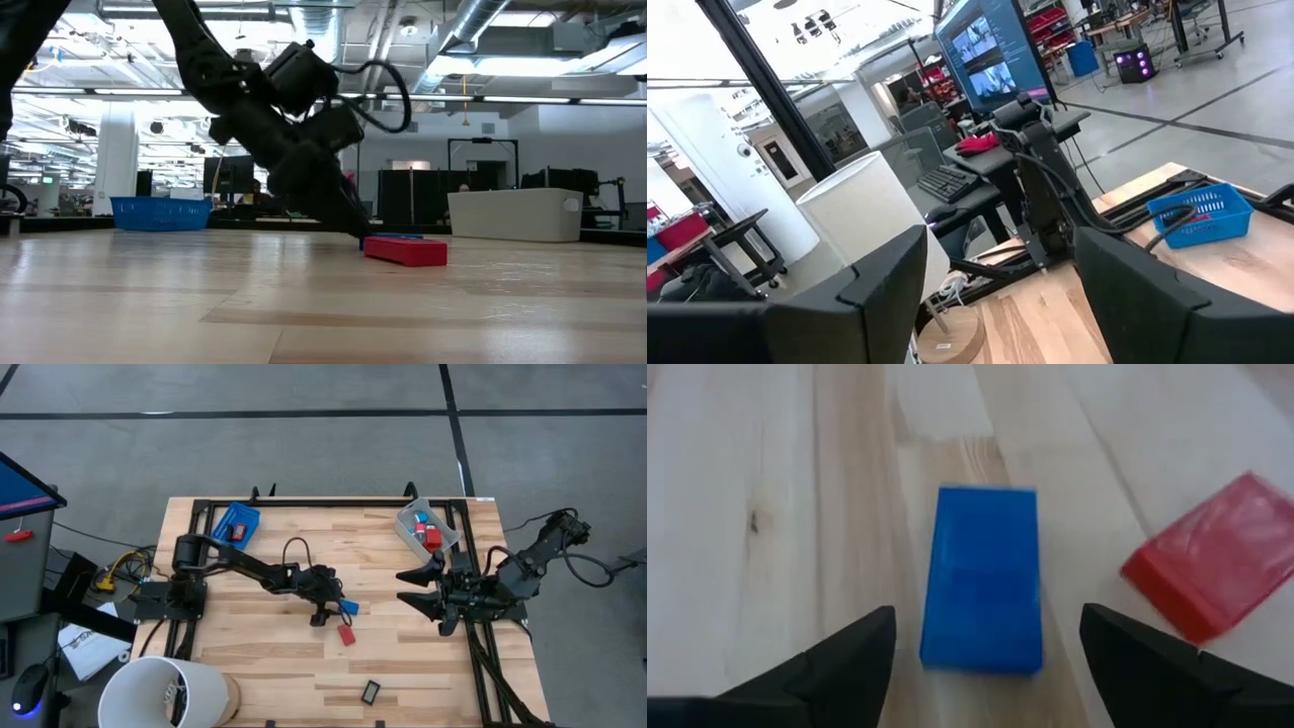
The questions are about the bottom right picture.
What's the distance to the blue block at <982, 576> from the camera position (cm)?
Approximately 11.4 centimetres.

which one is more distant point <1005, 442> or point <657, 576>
Point <1005, 442>.

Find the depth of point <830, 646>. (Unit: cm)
Approximately 7.5 centimetres.

